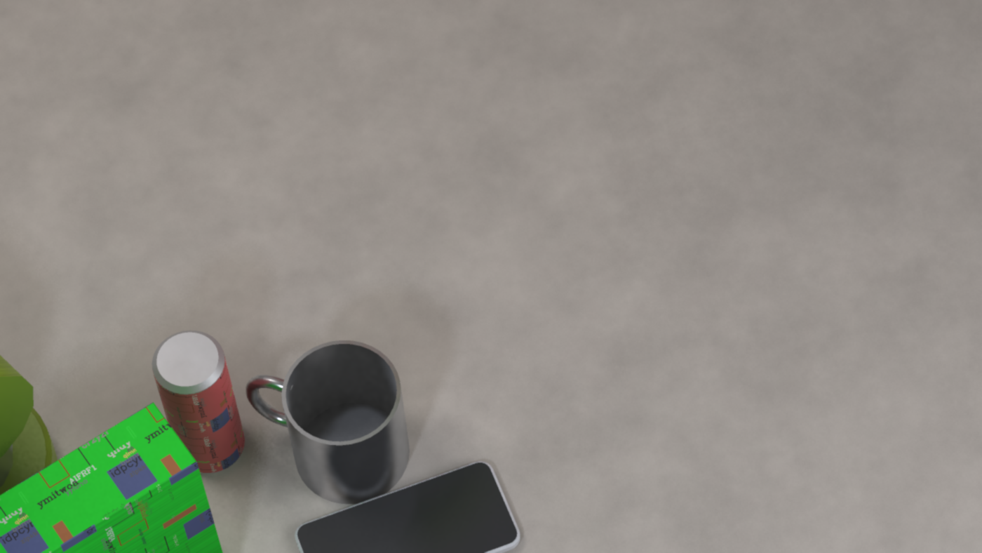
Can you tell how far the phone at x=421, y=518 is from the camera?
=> 2.10 m
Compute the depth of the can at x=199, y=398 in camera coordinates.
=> 2.04 m
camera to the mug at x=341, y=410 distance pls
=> 2.16 m
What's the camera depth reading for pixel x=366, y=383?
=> 2.13 m
